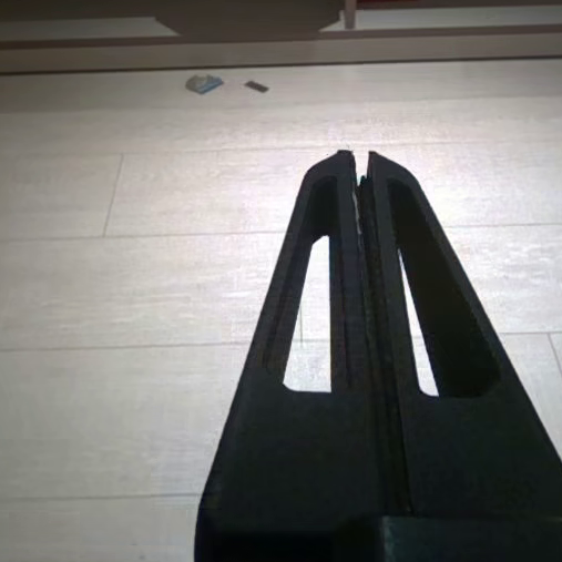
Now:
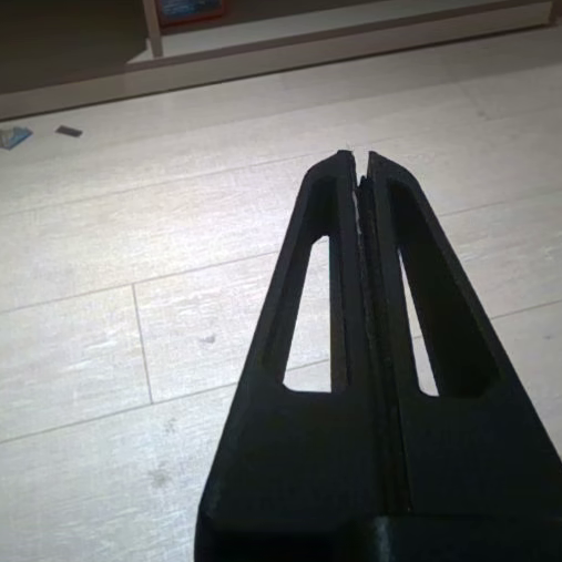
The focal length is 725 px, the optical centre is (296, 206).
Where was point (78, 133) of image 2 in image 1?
[264, 89]
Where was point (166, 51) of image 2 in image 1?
[358, 24]
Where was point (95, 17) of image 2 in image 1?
out of view
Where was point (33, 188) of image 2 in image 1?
[219, 133]
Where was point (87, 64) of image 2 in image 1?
[283, 27]
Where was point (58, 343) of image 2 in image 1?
[224, 271]
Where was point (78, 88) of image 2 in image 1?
[272, 48]
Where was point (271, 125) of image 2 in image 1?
[447, 109]
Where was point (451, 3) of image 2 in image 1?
out of view
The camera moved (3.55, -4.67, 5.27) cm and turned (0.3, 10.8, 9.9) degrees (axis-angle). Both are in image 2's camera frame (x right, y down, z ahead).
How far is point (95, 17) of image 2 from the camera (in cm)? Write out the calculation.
In image 1: out of view, so can't triangulate
Depth by eye: about 137.0 cm
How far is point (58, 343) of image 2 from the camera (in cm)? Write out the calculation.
In image 1: (224, 271)
Lens distortion: small
With the camera's turn undone = (224, 271) rotated by (-0.3, -10.8, -9.9) degrees = (96, 301)
Shift in y = 301 - 343 = -42 px
Pixels from centre = 301 - 206 = 95 px
Depth = (focal length * move down - pixels from centre * move ahead) / shift = (725 * (-4.67) - 95 * 5.27) / (-42) = (-3385.75 - 500.65) / (-42) = -3886.4 / (-42) = 92.5 cm
